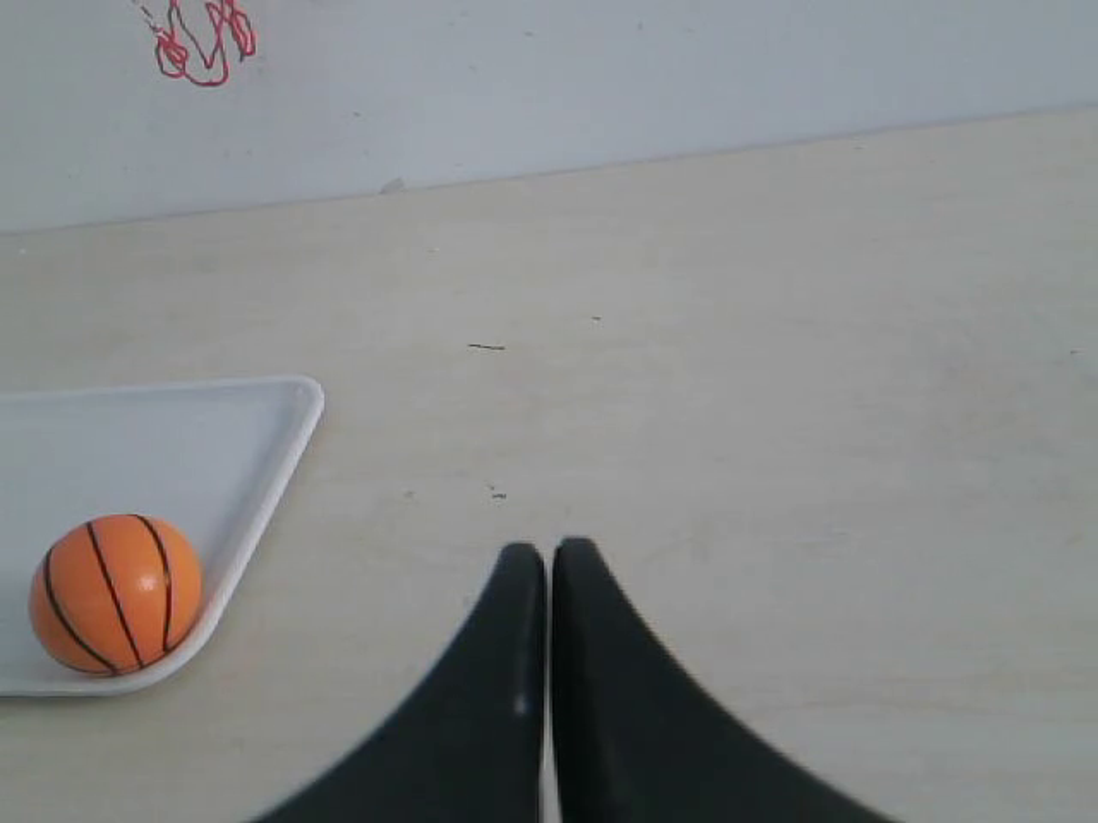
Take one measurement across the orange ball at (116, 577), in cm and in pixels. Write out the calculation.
True size ≈ 6.0 cm
Edge pixels: (116, 515), (116, 676)
Apparent size = 676 - 515 = 161 px
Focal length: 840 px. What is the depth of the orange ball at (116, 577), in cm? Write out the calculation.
Distance = focal length × true size / apparent size = 840 × 6.0 / 161 = 31.3 cm
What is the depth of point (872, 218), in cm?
54.6
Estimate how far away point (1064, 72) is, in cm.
60.3
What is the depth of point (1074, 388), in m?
0.39
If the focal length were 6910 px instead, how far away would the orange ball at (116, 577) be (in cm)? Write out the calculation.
Distance = focal length × true size / apparent size = 6910 × 6.0 / 161 = 257.5 cm
